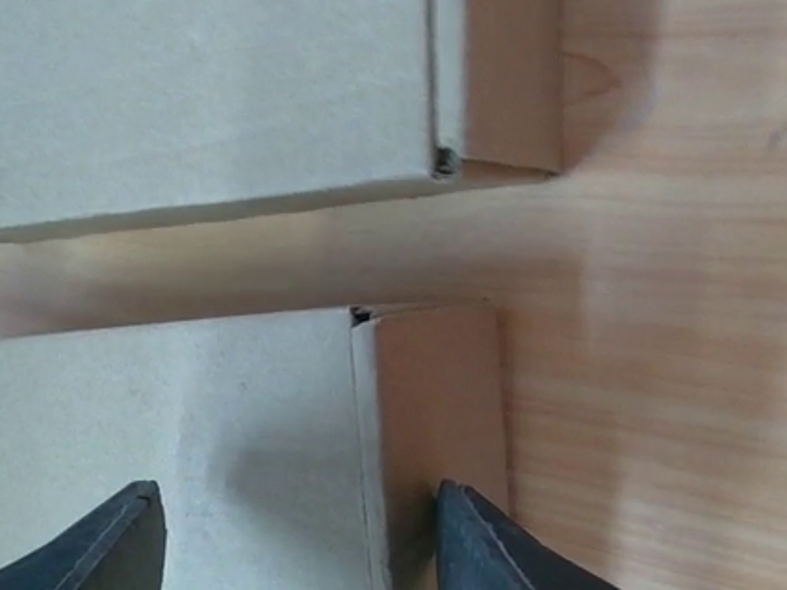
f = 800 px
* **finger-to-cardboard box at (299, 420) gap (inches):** 0.7
